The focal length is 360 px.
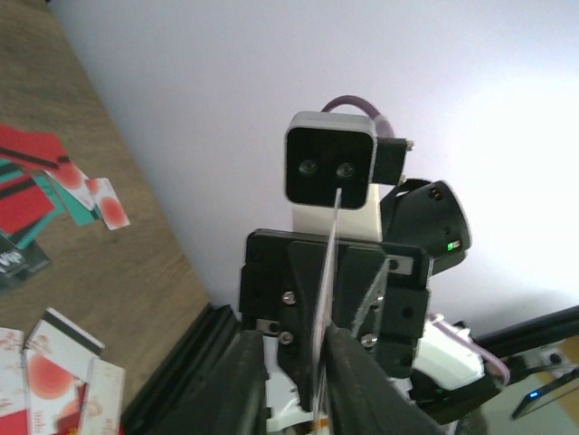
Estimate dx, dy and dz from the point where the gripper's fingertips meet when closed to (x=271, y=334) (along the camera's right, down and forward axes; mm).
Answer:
(-13, 31, 110)

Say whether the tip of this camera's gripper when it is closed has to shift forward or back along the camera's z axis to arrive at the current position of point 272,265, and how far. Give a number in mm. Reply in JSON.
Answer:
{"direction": "forward", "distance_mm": 96}

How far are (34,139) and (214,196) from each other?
12.94 inches

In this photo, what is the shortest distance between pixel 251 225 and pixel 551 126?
601 millimetres

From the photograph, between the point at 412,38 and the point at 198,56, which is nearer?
the point at 412,38

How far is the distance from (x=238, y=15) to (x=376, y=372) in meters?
0.732

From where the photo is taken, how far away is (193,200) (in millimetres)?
750

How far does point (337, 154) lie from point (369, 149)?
1.5 centimetres

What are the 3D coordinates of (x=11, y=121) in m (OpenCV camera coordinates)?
(-0.372, -0.130, 0.463)

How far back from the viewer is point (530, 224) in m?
0.692

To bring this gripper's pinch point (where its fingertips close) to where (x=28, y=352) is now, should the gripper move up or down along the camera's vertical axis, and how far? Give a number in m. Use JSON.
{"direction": "down", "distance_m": 0.102}

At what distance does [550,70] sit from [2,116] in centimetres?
85.7

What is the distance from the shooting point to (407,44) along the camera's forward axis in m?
0.635

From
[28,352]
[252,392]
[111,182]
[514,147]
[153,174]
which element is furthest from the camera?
[153,174]

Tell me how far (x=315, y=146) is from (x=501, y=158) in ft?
2.077

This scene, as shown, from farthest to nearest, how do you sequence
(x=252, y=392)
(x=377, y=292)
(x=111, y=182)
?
(x=111, y=182) → (x=377, y=292) → (x=252, y=392)

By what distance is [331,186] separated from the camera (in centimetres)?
18.0

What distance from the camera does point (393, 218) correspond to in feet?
0.840

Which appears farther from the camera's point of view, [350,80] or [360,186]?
[350,80]

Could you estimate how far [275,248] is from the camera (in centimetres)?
18.8

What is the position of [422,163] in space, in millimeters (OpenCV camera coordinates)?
(251, -110, 684)

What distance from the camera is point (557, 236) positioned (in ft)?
2.272

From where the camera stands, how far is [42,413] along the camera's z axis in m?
0.351

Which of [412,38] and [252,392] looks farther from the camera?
[412,38]

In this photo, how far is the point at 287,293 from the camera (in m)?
0.180

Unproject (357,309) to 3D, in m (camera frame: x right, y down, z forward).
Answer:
(0.025, 0.035, 0.139)

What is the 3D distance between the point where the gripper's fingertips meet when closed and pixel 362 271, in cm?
7.2
